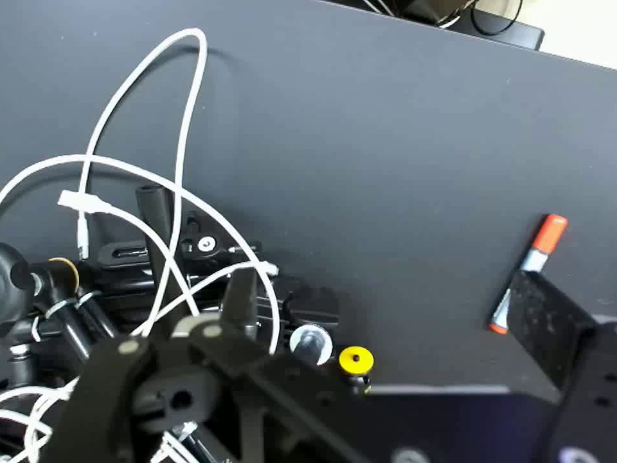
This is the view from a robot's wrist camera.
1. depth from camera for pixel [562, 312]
131 mm.
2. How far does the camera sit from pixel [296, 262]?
484 mm.
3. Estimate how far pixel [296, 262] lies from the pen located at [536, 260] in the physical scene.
239 mm.
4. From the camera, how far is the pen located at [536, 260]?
474 mm.
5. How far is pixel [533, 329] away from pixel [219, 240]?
327 mm.
